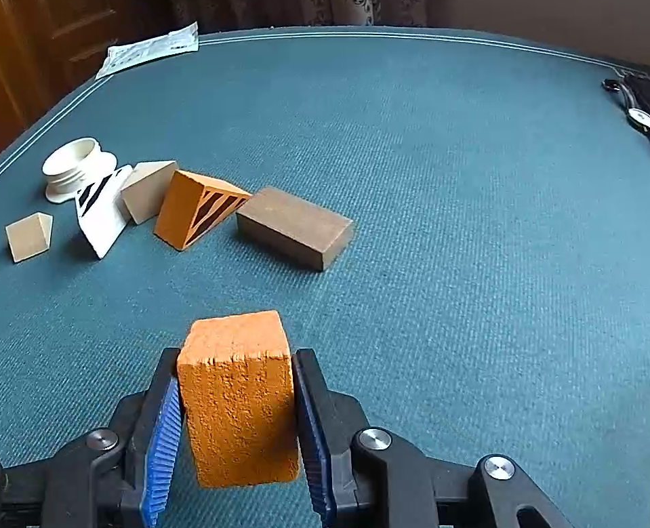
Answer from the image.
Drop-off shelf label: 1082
I want to know how far the point at (379, 235) is from the camera. Reply in plain English.
Answer: Its depth is about 21.9 cm.
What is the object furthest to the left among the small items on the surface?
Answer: A small light tan wedge-shaped block
Is the separation between the orange block at (240, 413) and the camera under 7.6 cm? Reply YES or NO.
Answer: NO
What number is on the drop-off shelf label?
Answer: 1082
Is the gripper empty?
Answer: No, it is holding an orange block.
Work out how far the point at (344, 192) is from the camera's viewpoint. Reply in plain English.
Answer: Close to 24.6 cm.
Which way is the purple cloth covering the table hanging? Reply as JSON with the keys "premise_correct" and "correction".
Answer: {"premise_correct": false, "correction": "The surface is blue-green, not purple."}
Is the point at (434, 19) further away from the camera than the point at (53, 158)? Reply YES or NO.
Answer: YES
